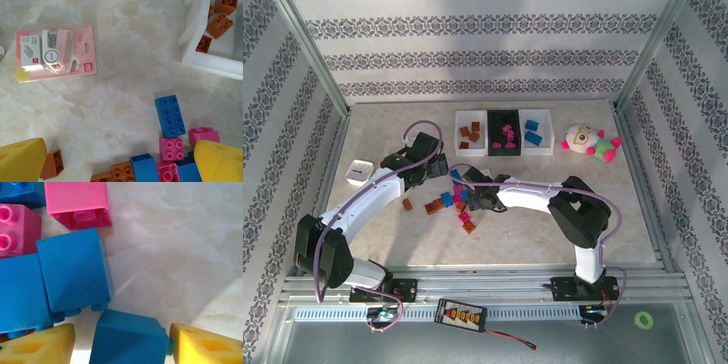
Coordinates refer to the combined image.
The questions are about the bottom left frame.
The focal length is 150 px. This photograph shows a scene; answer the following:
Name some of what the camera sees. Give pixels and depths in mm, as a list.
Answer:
- blue brick [127,336]: 76 mm

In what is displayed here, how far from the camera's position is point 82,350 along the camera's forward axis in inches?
4.28

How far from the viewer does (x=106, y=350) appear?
76mm

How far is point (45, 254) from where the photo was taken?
0.249 ft

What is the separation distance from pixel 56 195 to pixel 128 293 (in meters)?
0.074

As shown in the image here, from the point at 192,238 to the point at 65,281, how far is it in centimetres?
8.9

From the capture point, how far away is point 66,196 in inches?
2.97

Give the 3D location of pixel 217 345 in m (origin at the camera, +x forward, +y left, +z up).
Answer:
(0.070, -0.046, -0.034)

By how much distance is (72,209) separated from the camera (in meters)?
0.075

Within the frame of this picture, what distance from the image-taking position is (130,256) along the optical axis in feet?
0.350

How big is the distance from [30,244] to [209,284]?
12.5 centimetres

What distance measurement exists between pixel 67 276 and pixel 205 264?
0.093 m

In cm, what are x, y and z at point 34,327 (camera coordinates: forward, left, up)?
(7.8, 4.6, -2.8)

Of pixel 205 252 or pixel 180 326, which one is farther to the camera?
pixel 205 252

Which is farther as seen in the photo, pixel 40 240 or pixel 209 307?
pixel 209 307

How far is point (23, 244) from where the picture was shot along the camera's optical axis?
0.090 m

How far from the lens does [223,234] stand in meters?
0.105
